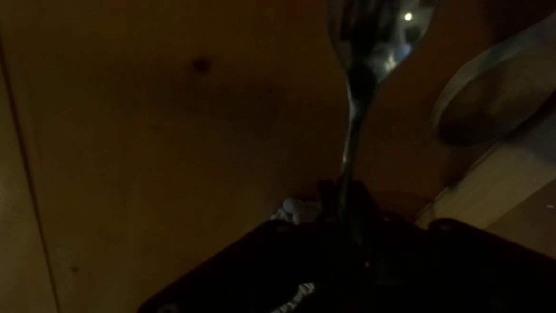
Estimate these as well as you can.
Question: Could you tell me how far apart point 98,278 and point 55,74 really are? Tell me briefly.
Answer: About 27 cm apart.

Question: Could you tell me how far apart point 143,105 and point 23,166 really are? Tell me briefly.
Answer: About 12 cm apart.

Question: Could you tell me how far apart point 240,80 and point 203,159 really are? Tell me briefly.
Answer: About 7 cm apart.

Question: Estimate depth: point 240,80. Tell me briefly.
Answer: 21 cm, roughly.

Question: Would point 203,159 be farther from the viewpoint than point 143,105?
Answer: Yes.

